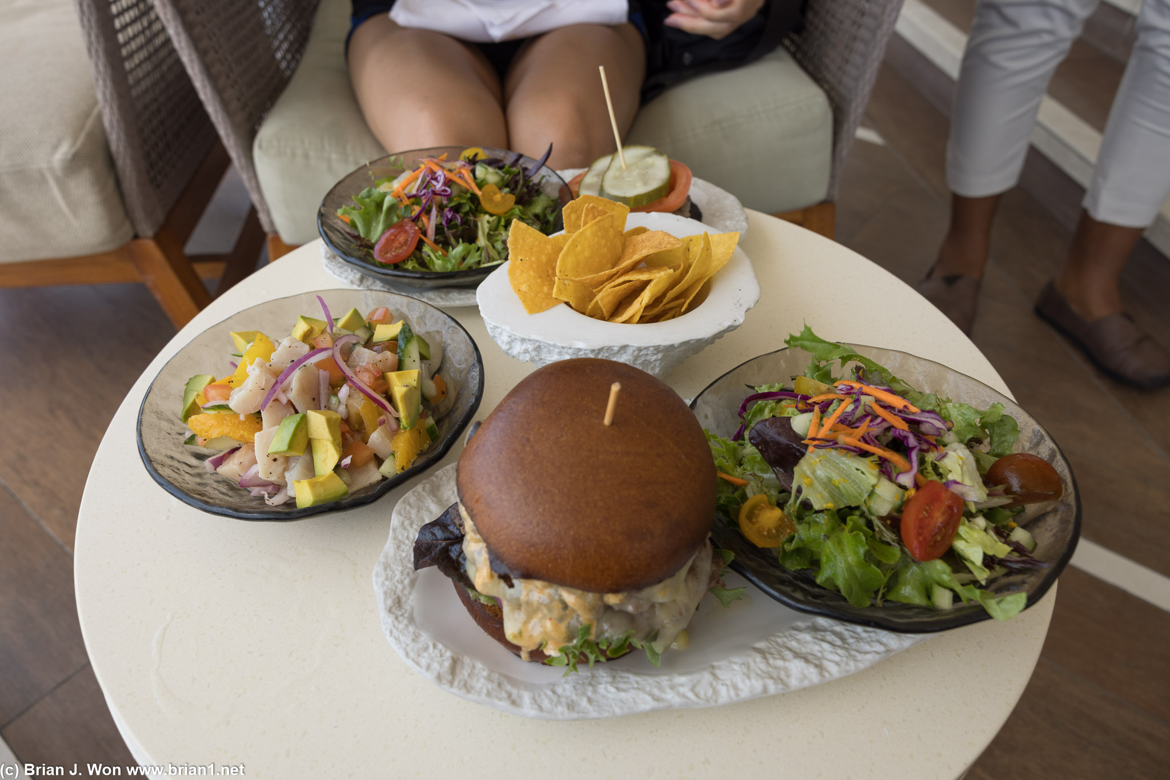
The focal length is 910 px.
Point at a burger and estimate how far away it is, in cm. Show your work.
Pixel: (580, 517)
Edge pixels: (531, 660), (632, 368)
Span in pixels = √((632 - 531)² + (660 - 368)²) = 309 px
Physical span ≈ 13.1 cm
Distance = focal length · physical span / span in pixels = 910 · 13.1 / 309 = 38.6 cm
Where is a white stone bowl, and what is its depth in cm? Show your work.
Pixel: (622, 337)
Edge pixels: (489, 334), (758, 297)
Span in pixels = √((758 - 489)² + (334 - 297)²) = 272 px
Physical span ≈ 14.7 cm
Distance = focal length · physical span / span in pixels = 910 · 14.7 / 272 = 49.2 cm
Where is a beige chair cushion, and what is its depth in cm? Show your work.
Pixel: (746, 131)
Edge pixels: (641, 108), (831, 152)
Span in pixels = √((831 - 641)² + (152 - 108)²) = 195 px
Physical span ≈ 20.2 cm
Distance = focal length · physical span / span in pixels = 910 · 20.2 / 195 = 94.3 cm
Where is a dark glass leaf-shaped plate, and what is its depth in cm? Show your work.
Pixel: (894, 615)
Edge pixels: (690, 405), (1073, 545)
Span in pixels = √((1073 - 690)² + (545 - 405)²) = 408 px
Physical span ≈ 19.6 cm
Distance = focal length · physical span / span in pixels = 910 · 19.6 / 408 = 43.7 cm
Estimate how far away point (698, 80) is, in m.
0.981
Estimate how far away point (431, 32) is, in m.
0.928
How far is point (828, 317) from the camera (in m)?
0.637
